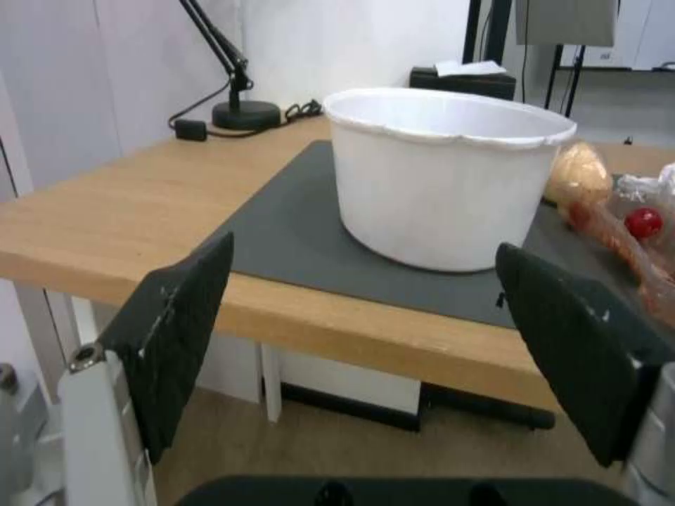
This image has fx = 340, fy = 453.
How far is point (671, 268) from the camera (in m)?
0.31
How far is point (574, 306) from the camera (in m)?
0.09
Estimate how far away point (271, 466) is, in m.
1.05
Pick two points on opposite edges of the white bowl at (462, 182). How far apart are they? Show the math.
Real size: about 17.5 cm
Edges: (336, 170), (542, 191)
Size in pixels = sqrt((542 - 336)^2 + (191 - 170)^2) = 207 px
